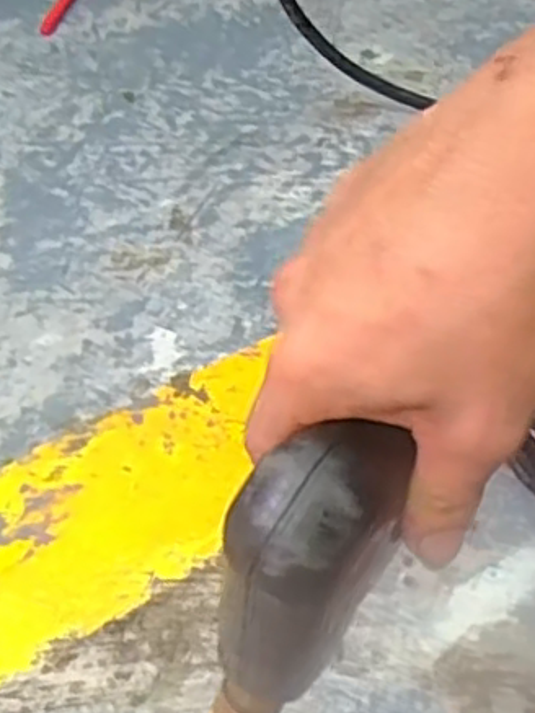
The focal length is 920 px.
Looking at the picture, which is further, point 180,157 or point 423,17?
point 423,17

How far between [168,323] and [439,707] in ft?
1.208

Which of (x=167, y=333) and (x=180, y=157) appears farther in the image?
(x=180, y=157)

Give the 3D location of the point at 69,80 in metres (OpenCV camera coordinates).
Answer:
(-0.212, -0.295, 0.986)

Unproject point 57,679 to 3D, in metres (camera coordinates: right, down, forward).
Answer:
(-0.134, 0.206, 0.589)

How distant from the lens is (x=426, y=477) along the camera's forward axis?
0.875 feet

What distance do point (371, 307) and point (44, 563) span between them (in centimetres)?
46.7

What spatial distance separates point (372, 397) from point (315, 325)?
0.025 m

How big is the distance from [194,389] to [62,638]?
0.712 feet

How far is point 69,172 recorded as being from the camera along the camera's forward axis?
2.925ft

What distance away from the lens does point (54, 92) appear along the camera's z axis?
0.974 metres

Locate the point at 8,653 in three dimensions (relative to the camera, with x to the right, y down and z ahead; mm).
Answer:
(-167, 192, 599)

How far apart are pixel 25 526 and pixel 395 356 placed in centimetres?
48.2

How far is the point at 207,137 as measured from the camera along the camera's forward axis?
3.063 ft

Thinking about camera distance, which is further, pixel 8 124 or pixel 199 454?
pixel 8 124

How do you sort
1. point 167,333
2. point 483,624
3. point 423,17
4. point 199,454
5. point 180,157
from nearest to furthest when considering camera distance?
point 483,624, point 199,454, point 167,333, point 180,157, point 423,17

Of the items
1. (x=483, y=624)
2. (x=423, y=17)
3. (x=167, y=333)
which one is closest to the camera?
(x=483, y=624)

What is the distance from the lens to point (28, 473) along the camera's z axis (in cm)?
68.6

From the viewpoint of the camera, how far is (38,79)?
3.240 ft

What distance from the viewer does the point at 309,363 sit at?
251mm

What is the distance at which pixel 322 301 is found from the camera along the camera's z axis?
0.250m

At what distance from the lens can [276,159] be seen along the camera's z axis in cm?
91.0

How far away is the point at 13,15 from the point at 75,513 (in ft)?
2.148
